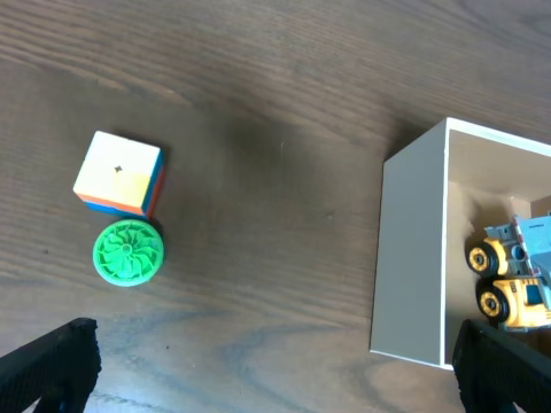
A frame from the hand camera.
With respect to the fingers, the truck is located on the right.
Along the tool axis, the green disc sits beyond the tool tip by 0.172 metres.
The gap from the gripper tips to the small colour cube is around 0.219 metres.
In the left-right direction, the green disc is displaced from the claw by 0.109 metres left.
